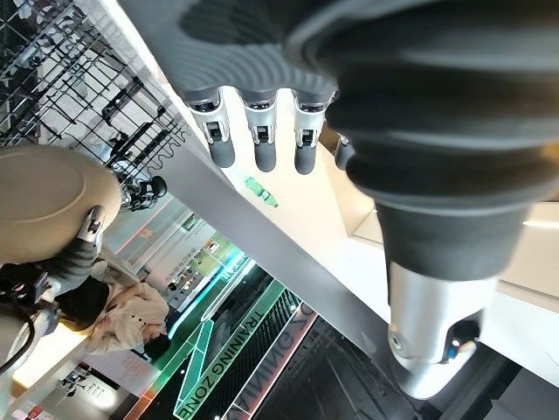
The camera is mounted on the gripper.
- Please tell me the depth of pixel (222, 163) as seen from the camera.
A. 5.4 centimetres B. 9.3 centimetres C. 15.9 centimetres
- C
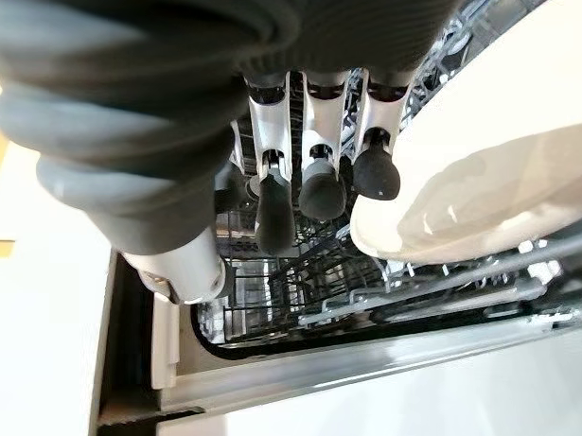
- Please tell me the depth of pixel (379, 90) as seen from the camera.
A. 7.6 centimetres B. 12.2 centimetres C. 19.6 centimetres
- B
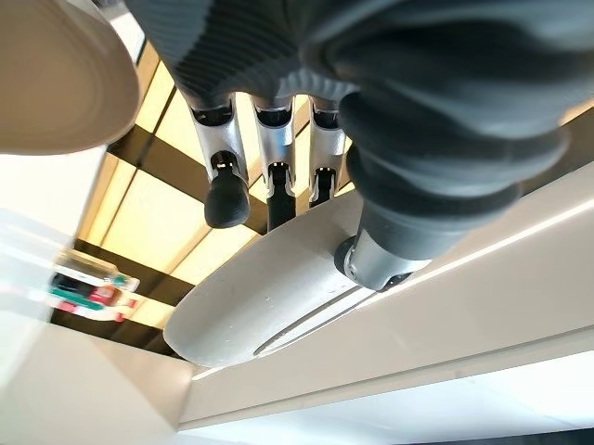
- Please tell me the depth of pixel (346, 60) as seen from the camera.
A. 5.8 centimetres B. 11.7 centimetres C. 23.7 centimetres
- A
